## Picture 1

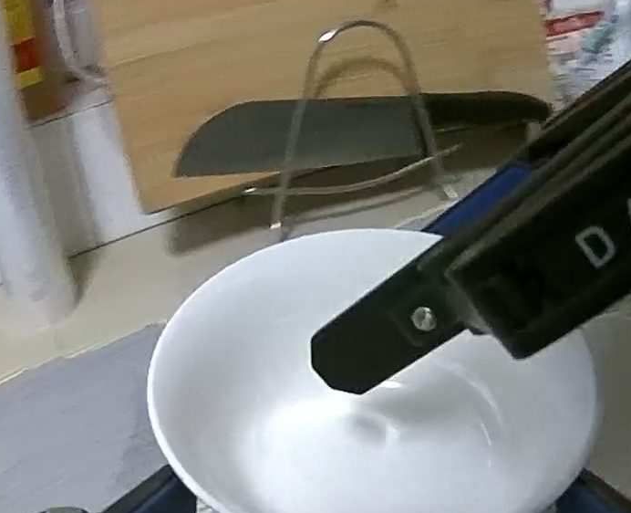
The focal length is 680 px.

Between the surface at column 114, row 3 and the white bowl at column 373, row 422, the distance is 323 mm.
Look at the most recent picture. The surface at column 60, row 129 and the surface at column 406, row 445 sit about 375 mm from each other.
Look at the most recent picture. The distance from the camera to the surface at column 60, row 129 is 460 mm.
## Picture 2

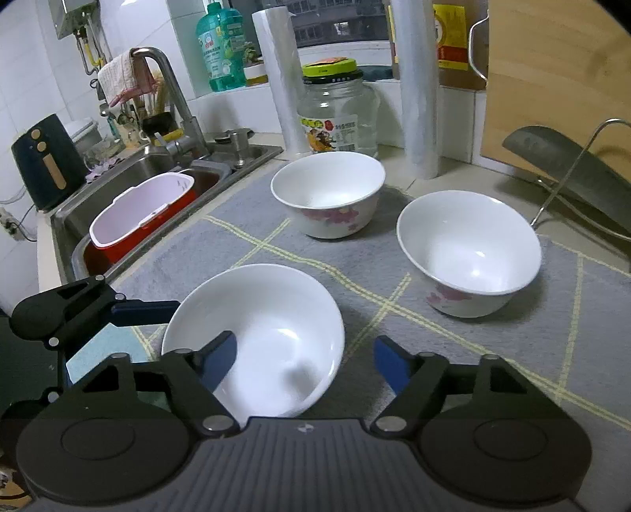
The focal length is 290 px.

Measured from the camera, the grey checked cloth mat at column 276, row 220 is 325 mm away.
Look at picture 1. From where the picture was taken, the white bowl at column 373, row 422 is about 194 mm away.
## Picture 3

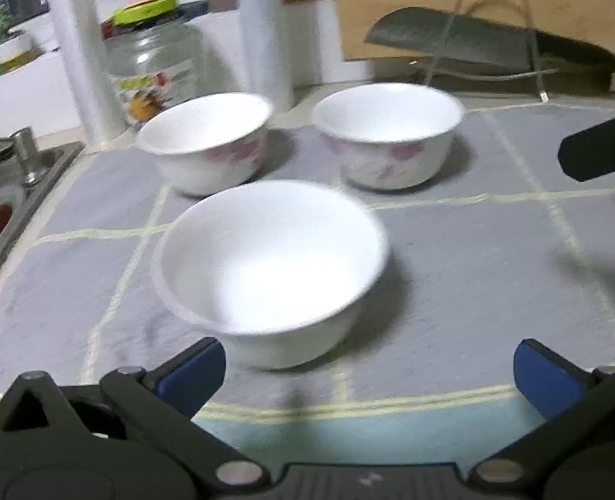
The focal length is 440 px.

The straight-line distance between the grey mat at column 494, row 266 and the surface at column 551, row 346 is 66 mm.
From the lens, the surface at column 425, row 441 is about 176 mm away.
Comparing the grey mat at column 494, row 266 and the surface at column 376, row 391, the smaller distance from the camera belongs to the surface at column 376, row 391.
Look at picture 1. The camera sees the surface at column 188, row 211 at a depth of 540 mm.
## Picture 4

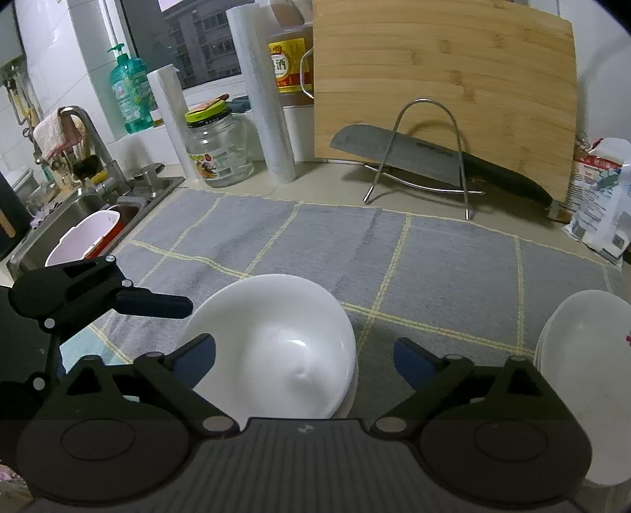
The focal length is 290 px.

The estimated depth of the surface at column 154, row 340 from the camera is 290 mm.
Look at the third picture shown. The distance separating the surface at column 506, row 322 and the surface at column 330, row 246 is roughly 104 mm.
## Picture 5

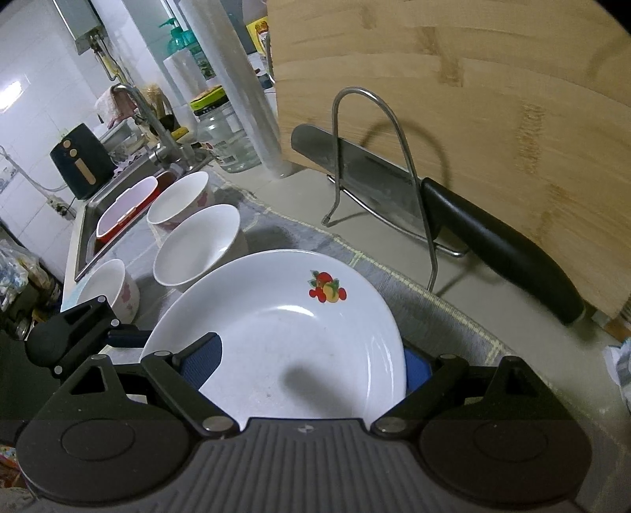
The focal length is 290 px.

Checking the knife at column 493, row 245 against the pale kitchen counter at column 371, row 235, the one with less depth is the knife.
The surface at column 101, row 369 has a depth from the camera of 72 mm.
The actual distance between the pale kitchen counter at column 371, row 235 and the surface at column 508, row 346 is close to 164 mm.
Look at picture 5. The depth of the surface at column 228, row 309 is 189 mm.
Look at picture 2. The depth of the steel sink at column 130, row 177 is 787 mm.
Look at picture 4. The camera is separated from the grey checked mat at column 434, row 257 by 304 mm.
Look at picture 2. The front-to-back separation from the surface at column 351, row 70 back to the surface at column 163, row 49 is 259 mm.
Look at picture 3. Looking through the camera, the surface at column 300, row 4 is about 465 mm away.
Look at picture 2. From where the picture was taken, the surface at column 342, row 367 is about 191 mm away.
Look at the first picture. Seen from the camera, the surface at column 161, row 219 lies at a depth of 529 mm.
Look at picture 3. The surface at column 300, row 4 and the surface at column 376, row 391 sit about 444 mm from each other.
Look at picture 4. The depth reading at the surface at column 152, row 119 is 640 mm.
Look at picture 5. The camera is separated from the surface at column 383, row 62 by 163 mm.
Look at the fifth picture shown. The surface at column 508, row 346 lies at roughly 165 mm from the camera.
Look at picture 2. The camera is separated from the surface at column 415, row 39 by 220 mm.
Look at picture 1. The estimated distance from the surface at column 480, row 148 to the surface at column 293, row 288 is 442 mm.
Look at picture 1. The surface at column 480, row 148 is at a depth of 596 mm.
